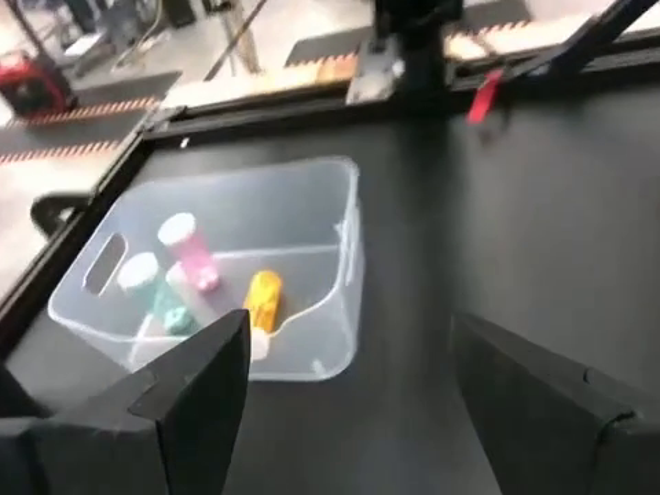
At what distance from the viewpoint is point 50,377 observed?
340 millimetres

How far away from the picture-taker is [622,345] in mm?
261

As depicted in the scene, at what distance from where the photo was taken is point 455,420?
0.252 m

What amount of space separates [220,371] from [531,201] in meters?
0.337

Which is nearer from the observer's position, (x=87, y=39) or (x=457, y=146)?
(x=457, y=146)

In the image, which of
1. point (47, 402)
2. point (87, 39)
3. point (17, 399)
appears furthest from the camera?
point (87, 39)

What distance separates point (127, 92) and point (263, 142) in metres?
3.076

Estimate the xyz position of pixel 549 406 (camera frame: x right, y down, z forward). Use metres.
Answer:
(0.034, 0.025, 0.070)

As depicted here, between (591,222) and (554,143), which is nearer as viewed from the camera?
(591,222)

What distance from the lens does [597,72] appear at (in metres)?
0.444

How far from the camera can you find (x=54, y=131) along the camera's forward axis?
9.544ft

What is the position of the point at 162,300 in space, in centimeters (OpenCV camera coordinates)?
(-12.3, 3.9, 32.3)

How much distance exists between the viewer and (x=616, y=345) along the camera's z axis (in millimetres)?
262

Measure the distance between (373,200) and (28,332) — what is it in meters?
0.331

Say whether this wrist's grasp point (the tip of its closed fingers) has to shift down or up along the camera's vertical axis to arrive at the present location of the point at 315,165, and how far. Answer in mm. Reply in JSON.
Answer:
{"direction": "up", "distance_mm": 79}

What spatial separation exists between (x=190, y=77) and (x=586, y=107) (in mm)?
3077

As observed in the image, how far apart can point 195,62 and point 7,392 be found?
132.64 inches

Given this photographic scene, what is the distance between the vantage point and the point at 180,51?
347.8 cm

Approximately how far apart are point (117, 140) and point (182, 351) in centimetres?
287.3

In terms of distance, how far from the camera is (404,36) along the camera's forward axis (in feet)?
1.519

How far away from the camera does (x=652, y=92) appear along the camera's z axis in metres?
0.421

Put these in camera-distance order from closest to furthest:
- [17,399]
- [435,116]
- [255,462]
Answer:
[255,462] → [17,399] → [435,116]

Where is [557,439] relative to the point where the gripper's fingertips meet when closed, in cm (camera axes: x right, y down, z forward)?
(2.9, 0.9, -4.2)

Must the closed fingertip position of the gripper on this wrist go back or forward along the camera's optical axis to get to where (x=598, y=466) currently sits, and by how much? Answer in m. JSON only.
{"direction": "back", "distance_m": 0.050}

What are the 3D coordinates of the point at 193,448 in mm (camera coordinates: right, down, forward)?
(-21, 32, 68)

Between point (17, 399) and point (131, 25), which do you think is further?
point (131, 25)

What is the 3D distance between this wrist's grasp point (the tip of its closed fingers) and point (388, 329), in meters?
0.200
